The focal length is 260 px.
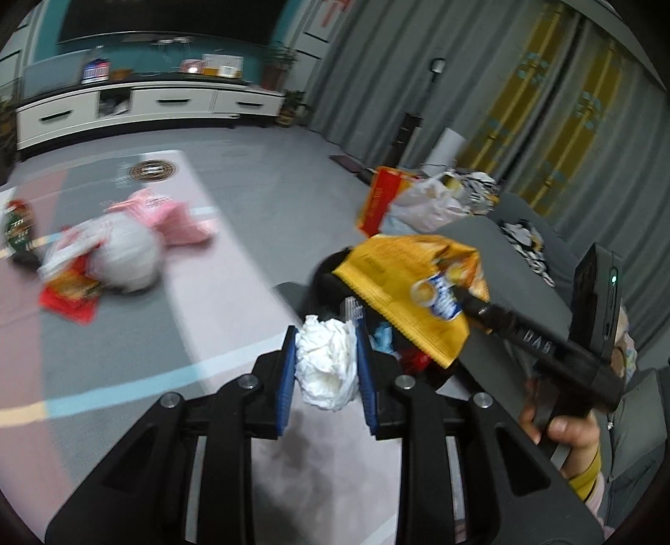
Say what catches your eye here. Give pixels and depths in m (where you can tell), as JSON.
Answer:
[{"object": "flat red wrapper", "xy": [69, 292]}, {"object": "dark green snack packet", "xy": [16, 227]}, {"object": "soft striped rug", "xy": [234, 259], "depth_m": 0.283}, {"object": "crumpled tissue", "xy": [327, 363], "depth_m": 0.101}]

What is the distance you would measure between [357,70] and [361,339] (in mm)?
2605

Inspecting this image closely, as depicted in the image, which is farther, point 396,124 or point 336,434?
point 396,124

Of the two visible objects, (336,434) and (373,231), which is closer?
(336,434)

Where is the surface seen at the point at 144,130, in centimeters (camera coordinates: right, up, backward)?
(-126.6, 95.0, -119.4)

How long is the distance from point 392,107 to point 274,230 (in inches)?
63.66

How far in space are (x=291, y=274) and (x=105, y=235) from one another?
2.513 ft

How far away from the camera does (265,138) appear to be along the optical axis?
1.760 metres

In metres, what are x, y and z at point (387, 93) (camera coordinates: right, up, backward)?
(0.463, 1.520, -1.799)

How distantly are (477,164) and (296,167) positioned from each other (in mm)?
1283

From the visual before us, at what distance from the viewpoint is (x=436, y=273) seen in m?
0.176

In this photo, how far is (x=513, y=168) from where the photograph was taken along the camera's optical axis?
1.352 metres

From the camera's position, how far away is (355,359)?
4.17 inches

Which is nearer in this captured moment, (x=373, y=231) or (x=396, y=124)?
(x=373, y=231)

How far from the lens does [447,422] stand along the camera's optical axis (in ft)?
0.203

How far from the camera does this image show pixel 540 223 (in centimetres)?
108.0

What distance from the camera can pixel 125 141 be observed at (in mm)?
1051

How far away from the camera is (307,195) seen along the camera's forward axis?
53.70 inches
